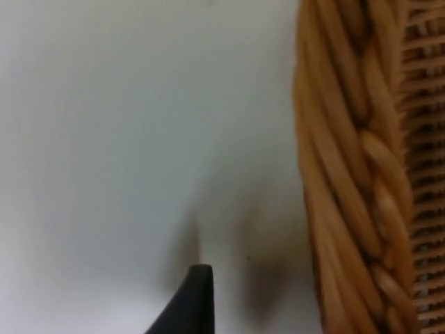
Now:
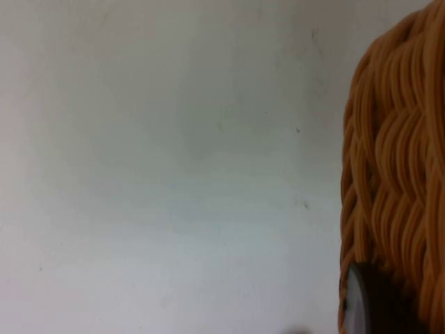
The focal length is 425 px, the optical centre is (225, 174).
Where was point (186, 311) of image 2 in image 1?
out of view
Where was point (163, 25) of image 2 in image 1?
out of view
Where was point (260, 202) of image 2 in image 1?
out of view
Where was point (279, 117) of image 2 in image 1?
out of view
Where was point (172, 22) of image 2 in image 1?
out of view
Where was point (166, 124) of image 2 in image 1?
out of view
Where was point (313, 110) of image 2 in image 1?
out of view
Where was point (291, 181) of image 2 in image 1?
out of view
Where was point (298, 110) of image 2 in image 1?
out of view
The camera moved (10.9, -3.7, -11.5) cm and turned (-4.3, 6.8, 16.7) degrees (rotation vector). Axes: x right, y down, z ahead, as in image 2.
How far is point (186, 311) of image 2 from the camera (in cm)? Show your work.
Same point in image 1: out of view, so can't triangulate
Depth: about 30.0 cm
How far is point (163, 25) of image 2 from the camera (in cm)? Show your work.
Same point in image 1: out of view, so can't triangulate
Depth: about 27.2 cm
